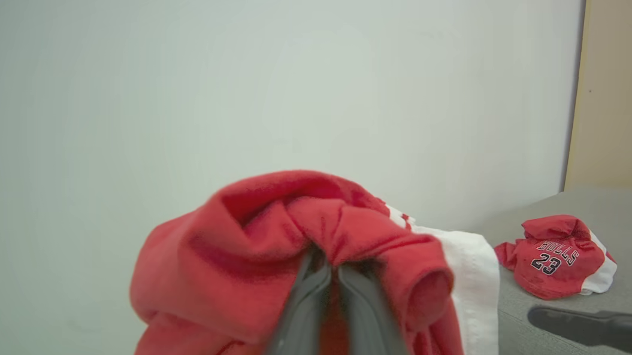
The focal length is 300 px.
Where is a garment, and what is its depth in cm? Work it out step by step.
Pixel: (561, 262)
Edges: (526, 290), (593, 232)
Apparent span = √((593 − 526)² + (290 − 232)²) = 89 px
Physical span ≈ 13.7 cm
Distance from the camera = focal length × physical span ÷ apparent span = 300 × 13.7 ÷ 89 = 46.2 cm
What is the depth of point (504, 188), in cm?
106.5
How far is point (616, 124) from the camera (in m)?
1.039
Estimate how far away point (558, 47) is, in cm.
107.3
